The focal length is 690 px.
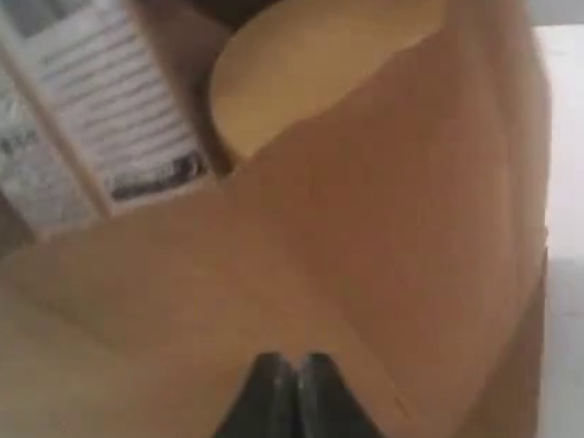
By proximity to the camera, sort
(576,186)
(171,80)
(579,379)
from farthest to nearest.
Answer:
(576,186) → (579,379) → (171,80)

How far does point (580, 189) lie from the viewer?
438 mm

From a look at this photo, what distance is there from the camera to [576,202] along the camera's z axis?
1.415 feet

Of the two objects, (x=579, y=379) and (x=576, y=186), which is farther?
(x=576, y=186)

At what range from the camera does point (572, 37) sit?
0.544m

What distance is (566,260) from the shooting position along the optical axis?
0.403 metres

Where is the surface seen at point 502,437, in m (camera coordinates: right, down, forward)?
(0.104, 0.107, 0.337)

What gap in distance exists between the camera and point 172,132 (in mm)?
205

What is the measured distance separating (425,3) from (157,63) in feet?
0.265

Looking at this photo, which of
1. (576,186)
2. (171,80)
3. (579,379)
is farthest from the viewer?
(576,186)

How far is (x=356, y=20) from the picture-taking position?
0.209 m

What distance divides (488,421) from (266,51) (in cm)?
22.5

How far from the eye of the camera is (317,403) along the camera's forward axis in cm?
9.5

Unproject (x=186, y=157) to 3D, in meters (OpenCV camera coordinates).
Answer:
(-0.031, -0.019, 0.209)

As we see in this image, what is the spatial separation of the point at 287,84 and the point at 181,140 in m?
0.037

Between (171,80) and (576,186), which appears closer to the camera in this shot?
(171,80)

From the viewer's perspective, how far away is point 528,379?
1.165 ft

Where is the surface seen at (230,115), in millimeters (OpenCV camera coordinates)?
(-16, -29, 195)

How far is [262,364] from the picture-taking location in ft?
0.364

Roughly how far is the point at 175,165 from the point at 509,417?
226mm

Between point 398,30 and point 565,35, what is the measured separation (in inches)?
15.91
